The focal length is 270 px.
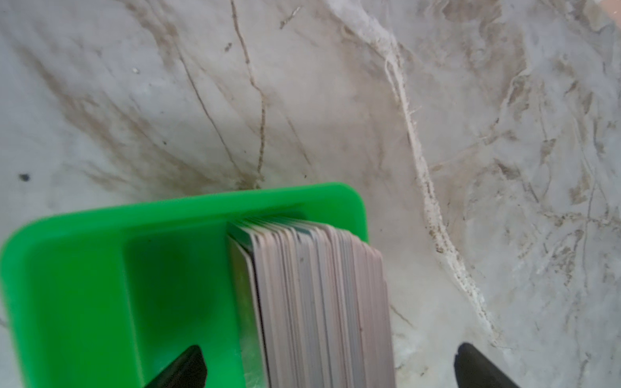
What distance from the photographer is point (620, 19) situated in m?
0.209

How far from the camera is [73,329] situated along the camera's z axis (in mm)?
100

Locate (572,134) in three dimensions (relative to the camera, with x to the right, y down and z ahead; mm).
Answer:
(200, -43, 189)

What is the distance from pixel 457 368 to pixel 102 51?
6.61 inches

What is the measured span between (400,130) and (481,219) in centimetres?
8.0

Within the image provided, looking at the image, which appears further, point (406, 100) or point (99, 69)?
point (406, 100)

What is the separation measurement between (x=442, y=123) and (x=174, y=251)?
0.497ft

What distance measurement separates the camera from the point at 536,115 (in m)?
0.176

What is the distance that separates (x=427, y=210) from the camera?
0.150 meters

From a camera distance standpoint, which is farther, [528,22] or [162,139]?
[528,22]

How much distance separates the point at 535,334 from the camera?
0.179 metres

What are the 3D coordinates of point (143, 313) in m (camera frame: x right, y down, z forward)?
(-0.066, 0.045, 0.109)

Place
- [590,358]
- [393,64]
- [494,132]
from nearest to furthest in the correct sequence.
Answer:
[393,64], [494,132], [590,358]

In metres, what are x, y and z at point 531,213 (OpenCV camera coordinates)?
(0.158, 0.013, 0.176)

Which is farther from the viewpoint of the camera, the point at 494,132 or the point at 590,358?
the point at 590,358

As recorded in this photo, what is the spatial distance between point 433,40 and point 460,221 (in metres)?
0.100

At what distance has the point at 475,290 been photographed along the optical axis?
0.161 metres

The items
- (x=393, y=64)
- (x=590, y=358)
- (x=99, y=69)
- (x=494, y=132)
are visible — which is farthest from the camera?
(x=590, y=358)

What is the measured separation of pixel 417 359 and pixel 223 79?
172mm

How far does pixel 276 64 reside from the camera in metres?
0.125

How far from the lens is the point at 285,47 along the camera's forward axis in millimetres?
126

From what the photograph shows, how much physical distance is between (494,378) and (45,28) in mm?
179

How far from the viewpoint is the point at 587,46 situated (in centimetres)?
19.3
